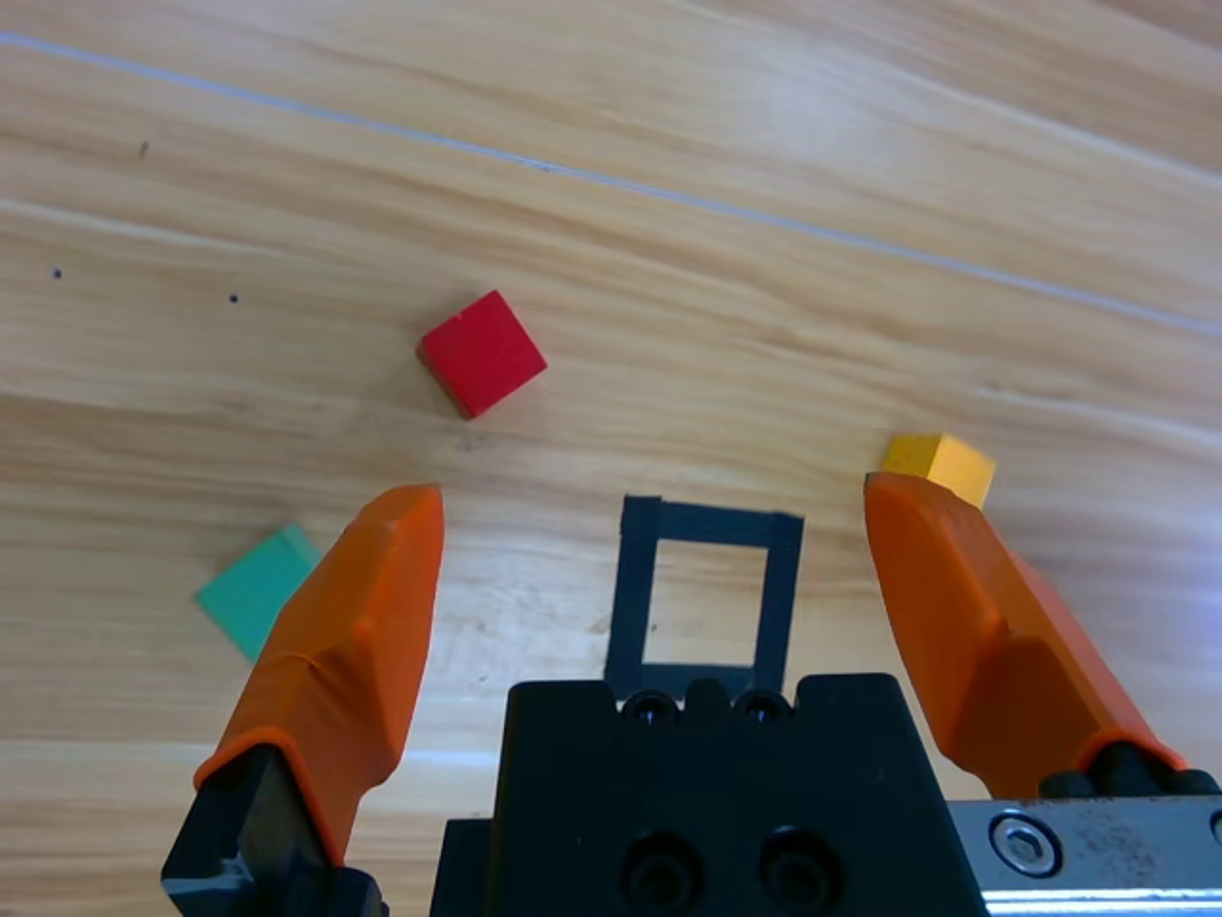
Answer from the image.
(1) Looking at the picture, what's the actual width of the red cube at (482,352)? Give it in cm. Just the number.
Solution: 4.3
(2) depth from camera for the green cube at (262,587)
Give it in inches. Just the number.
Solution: 11.5
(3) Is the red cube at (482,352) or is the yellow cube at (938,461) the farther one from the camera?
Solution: yellow cube
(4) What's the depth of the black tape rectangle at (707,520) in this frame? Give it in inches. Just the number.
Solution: 15.3
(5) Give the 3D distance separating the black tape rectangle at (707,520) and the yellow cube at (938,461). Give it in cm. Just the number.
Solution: 12.2
